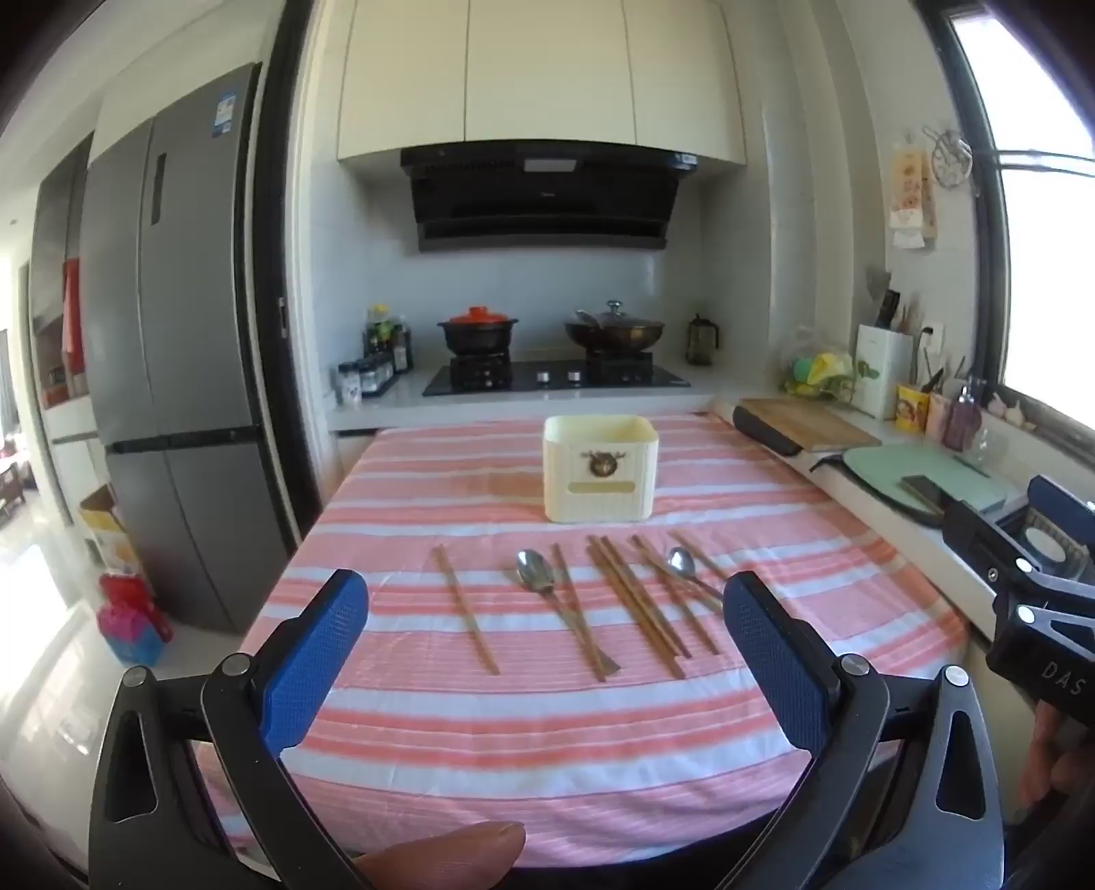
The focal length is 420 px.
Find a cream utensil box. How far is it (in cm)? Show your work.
Pixel: (602, 459)
Opposite edges: (543, 470), (655, 467)
Size in pixels = √((655 - 543)² + (470 - 467)²) = 112 px
Actual size ≈ 15.7 cm
Distance from the camera = focal length × actual size / size in pixels = 420 × 15.7 / 112 = 58.9 cm
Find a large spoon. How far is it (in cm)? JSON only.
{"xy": [534, 569], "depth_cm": 48.8}
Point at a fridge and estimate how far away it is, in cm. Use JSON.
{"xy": [196, 291], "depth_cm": 76.4}
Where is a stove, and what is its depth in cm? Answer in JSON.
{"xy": [469, 372], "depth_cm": 123.5}
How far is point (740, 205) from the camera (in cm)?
112.0
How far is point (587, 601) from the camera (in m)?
0.456
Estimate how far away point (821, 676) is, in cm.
6.2
